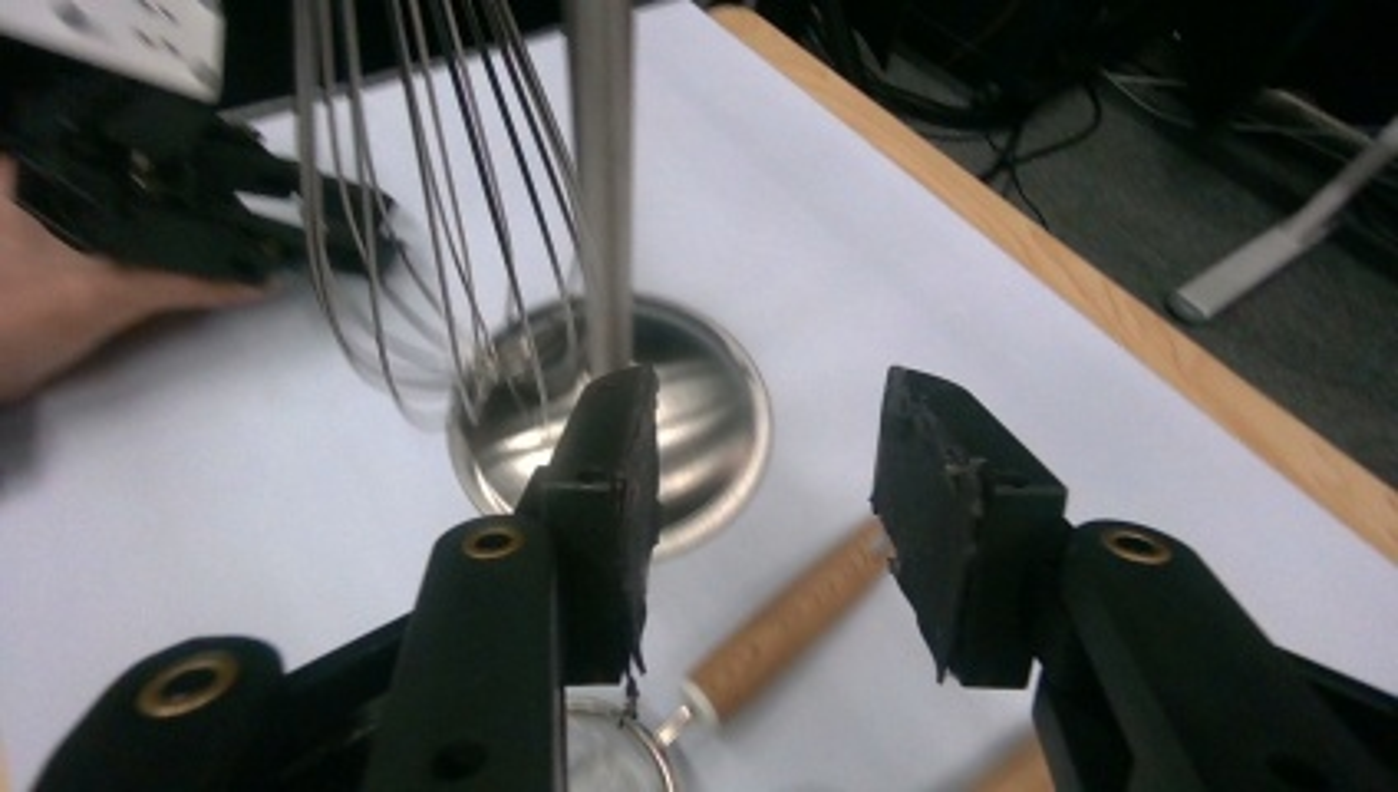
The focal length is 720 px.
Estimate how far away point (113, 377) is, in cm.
32.4
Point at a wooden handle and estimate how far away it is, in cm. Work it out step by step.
Pixel: (759, 651)
Edges: (772, 599), (808, 641)
Span in the image = √((808 - 772)² + (641 - 599)²) = 55 px
Real span ≈ 2.0 cm
Distance = focal length · real span / span in the image = 720 · 2.0 / 55 = 26.2 cm
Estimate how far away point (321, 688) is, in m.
0.060
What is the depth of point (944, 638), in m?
0.079
